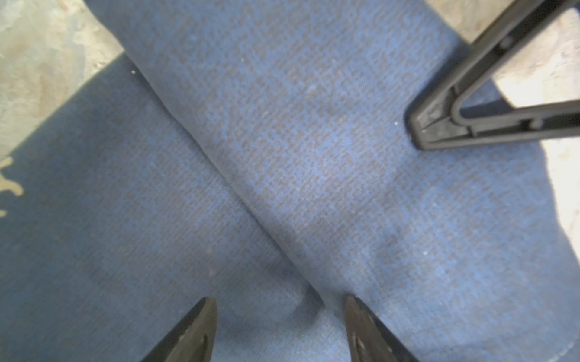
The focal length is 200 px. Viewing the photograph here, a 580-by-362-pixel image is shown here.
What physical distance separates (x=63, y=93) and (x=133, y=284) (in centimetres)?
8.7

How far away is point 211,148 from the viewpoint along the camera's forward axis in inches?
3.47

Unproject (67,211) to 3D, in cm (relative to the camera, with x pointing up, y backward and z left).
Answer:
(-1.1, -9.3, 10.0)

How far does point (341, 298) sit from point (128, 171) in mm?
116

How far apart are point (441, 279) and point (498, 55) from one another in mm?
82

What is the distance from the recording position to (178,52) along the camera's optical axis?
80 mm

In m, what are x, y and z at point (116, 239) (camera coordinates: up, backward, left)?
(-0.024, -0.096, 0.079)

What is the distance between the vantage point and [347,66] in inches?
3.03

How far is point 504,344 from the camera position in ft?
0.293

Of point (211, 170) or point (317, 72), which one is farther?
point (211, 170)

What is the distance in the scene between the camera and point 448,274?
0.286 ft

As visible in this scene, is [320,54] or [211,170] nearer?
[320,54]

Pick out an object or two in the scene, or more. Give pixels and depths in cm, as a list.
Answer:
- fold ridge (251, 200): 9.2 cm

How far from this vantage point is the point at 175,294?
0.326 feet

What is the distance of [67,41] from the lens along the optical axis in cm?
9.0

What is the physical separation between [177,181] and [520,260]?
15.2cm

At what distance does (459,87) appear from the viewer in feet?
0.243
